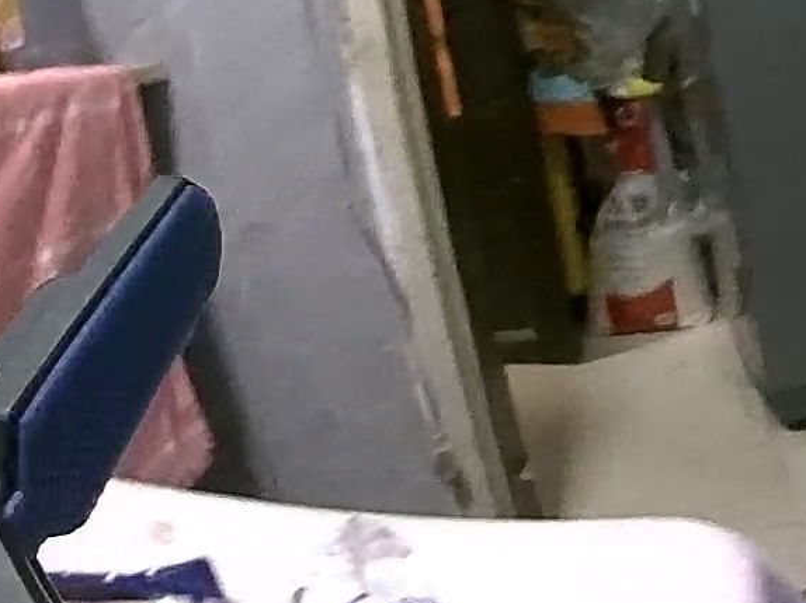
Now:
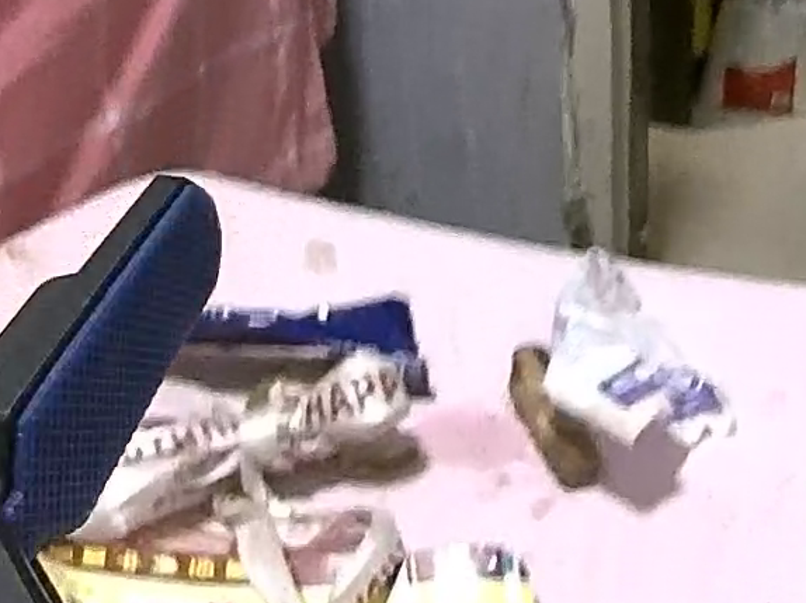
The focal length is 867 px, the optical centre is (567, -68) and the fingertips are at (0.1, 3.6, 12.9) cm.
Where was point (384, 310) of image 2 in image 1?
[193, 568]
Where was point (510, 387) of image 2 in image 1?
out of view
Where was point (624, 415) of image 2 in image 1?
out of view
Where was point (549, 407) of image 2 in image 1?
out of view
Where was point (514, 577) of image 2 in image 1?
out of view
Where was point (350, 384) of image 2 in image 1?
out of view
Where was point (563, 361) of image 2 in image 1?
[311, 598]
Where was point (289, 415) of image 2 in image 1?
out of view
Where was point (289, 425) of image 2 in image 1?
out of view
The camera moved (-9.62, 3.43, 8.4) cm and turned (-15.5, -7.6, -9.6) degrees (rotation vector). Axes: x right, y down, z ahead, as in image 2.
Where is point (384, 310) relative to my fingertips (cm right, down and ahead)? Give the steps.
Same point in image 1: (193, 568)
Lens distortion: too large to triangulate
Depth: about 28.1 cm
Right of the camera: about -6.5 cm
Down from the camera: about 13.4 cm
Offset = (right, down, depth) - fingertips = (-6.5, 13.4, 28.1) - (0.1, 3.6, 12.9) = (-6.6, 9.8, 15.2) cm
Between the fingers? no
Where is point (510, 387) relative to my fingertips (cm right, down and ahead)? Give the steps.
Same point in image 1: out of view, so can't triangulate
Depth: about 26.5 cm
Right of the camera: about -1.9 cm
Down from the camera: about 15.5 cm
Offset = (right, down, depth) - fingertips = (-1.9, 15.5, 26.5) - (0.1, 3.6, 12.9) = (-2.0, 11.9, 13.6) cm
Between the fingers? no
